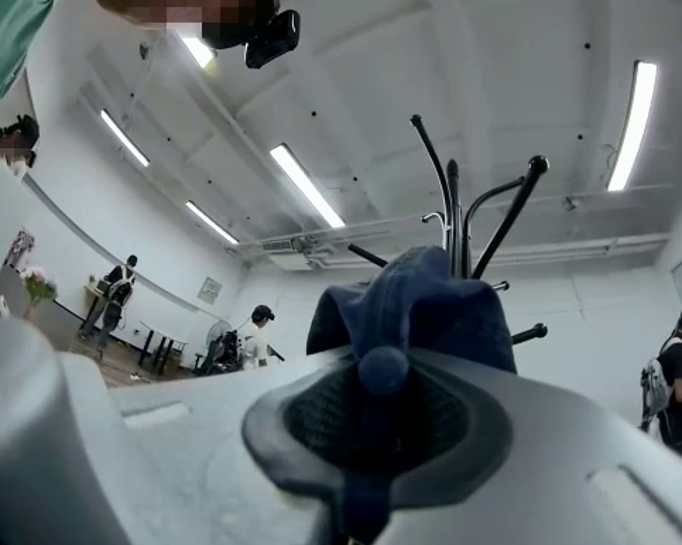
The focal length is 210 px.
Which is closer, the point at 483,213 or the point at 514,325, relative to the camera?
the point at 514,325

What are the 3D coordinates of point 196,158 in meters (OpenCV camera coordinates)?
(-2.672, -1.897, 3.242)

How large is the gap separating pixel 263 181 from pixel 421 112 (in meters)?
2.60

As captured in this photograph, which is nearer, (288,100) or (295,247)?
(288,100)

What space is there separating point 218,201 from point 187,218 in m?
0.98

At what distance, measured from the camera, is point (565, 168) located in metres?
1.60

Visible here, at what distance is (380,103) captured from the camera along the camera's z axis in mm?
1956

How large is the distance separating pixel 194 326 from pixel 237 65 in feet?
16.68

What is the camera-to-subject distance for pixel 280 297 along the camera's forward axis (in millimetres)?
4661

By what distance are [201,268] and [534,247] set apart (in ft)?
20.63

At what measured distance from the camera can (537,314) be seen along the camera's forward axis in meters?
1.93

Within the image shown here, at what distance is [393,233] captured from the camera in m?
3.45

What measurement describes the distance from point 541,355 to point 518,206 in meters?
2.75

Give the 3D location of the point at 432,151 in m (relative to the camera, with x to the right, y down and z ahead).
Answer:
(0.166, -0.225, 0.330)

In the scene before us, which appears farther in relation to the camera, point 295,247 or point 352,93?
point 295,247

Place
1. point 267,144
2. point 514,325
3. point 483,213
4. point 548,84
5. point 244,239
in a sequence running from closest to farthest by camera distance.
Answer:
point 548,84
point 514,325
point 483,213
point 267,144
point 244,239

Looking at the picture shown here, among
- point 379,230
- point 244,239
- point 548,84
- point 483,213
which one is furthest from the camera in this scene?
point 244,239

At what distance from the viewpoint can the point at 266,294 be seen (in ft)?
16.32

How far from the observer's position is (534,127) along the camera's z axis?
4.751 ft

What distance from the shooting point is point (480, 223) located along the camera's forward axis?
8.428 feet

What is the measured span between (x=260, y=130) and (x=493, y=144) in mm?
3152

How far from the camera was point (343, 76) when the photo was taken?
178.5 centimetres

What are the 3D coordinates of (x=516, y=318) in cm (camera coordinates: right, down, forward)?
(209.5, 64.7, 207.3)
